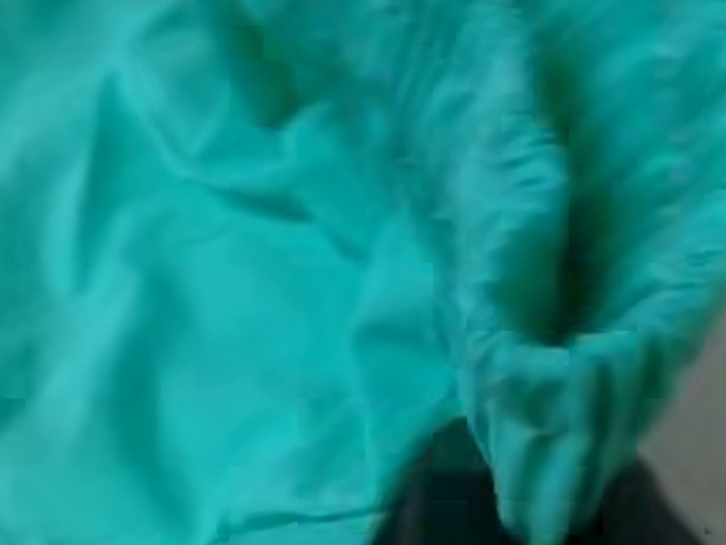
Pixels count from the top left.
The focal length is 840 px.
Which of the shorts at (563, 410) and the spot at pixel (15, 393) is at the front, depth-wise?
shorts at (563, 410)
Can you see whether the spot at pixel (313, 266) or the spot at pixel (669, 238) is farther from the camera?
spot at pixel (313, 266)
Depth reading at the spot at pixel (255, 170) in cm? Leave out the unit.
16.6
